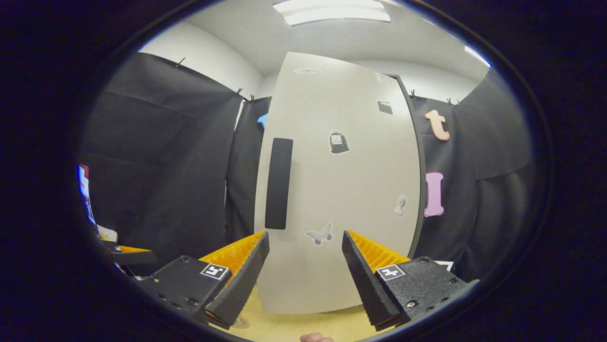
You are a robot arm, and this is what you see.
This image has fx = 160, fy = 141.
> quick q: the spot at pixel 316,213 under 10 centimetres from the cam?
no
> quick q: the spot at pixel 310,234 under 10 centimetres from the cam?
no
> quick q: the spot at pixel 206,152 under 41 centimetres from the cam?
no
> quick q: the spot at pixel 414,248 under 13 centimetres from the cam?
no
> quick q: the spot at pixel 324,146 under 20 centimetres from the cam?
no
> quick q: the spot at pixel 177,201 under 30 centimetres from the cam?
no
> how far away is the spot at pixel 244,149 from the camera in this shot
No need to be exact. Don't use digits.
one hundred one centimetres
